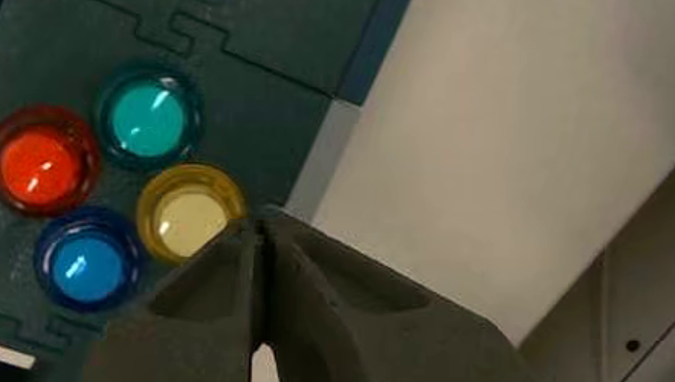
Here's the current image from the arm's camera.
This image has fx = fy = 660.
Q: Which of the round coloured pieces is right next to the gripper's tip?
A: The yellow one is right next to the gripper's tip.
Q: in the picture how much farther away the yellow button located at (188, 214) is than point (478, 347)
Round it.
A: about 11 cm
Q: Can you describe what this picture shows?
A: A dark gripper is held over a dark panel with four round, shiny, coloured pieces that look like buttons, beside a plain pale surface.
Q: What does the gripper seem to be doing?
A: Possibly pressing a button
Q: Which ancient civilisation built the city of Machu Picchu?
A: The Inca civilisation built Machu Picchu in the fifteenth century.
